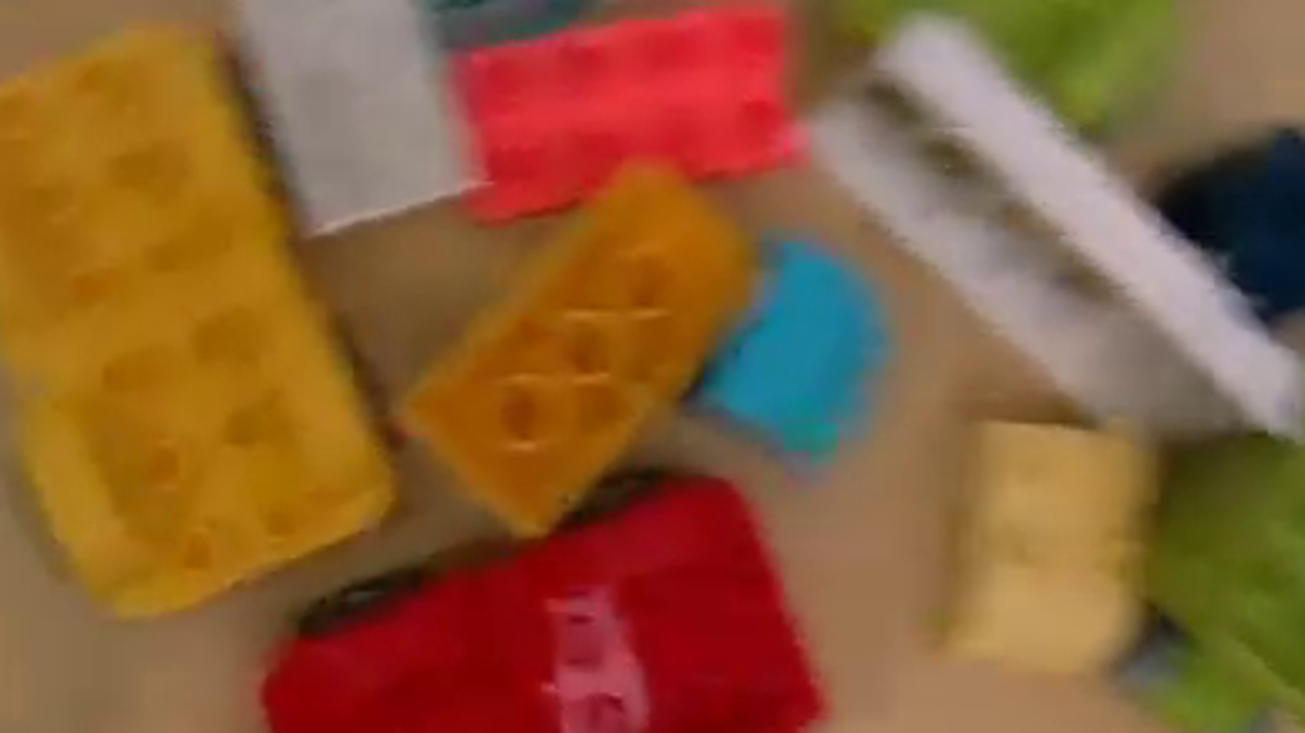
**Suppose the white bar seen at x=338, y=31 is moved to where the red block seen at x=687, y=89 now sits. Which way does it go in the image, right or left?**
right

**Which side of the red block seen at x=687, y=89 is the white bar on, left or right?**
left

